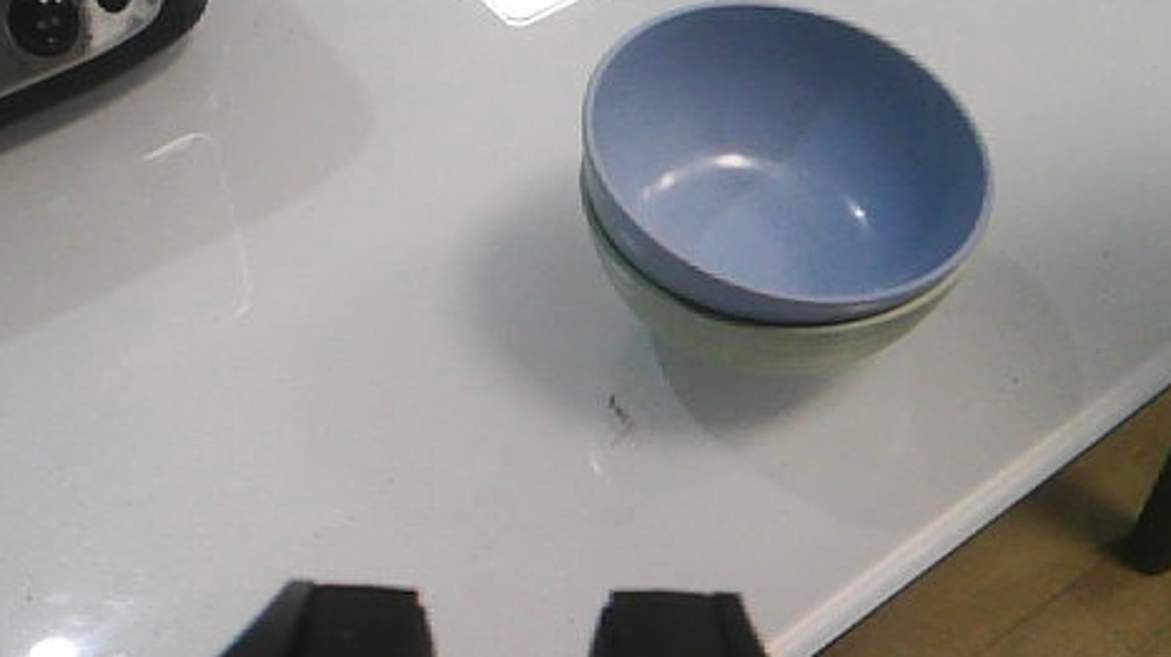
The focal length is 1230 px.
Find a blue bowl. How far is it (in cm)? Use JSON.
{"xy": [778, 164], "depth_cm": 45.2}
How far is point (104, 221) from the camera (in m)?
0.492
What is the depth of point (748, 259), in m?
0.435
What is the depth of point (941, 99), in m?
0.417
